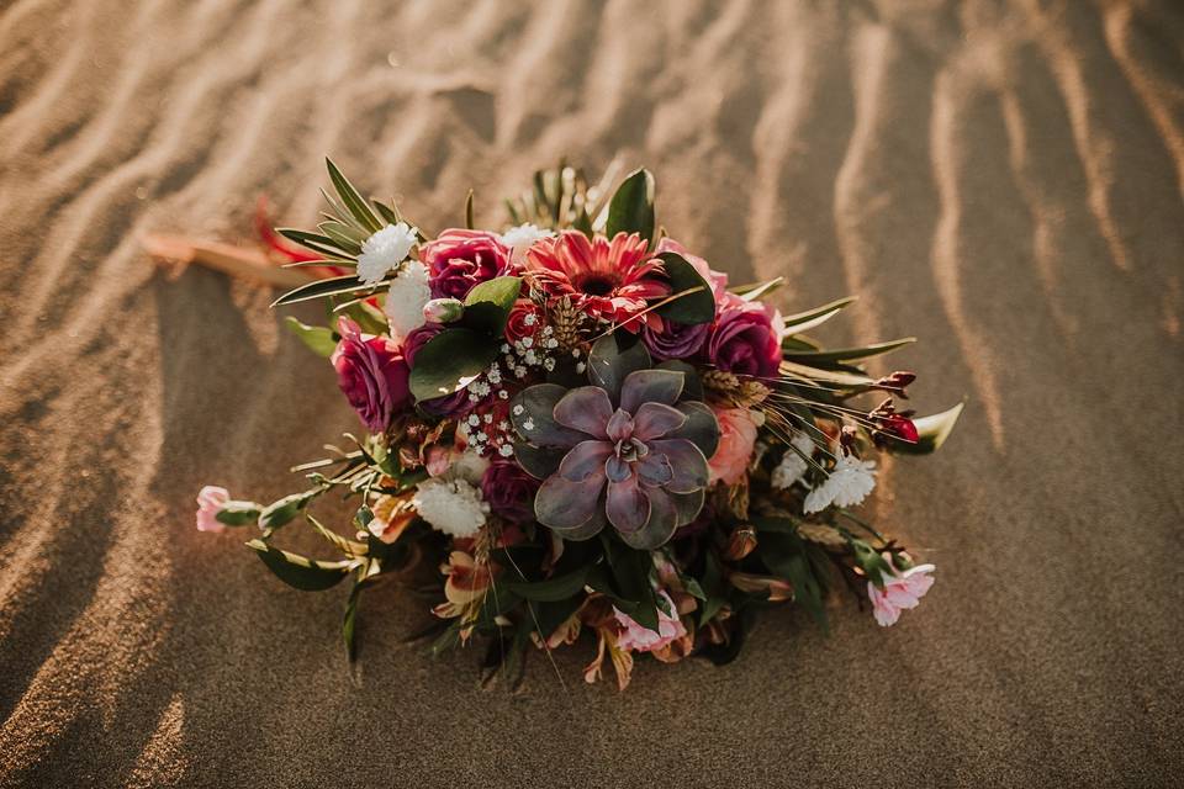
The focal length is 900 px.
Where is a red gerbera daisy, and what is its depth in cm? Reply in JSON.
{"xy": [600, 275], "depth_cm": 46.2}
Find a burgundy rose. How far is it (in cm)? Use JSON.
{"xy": [370, 375], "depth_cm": 45.3}
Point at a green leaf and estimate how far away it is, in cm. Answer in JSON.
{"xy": [849, 351], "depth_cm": 53.6}
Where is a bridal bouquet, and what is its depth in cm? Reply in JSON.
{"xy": [580, 433], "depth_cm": 43.7}
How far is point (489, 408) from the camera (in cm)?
46.0
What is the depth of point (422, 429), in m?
0.47
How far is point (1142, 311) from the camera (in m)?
0.75
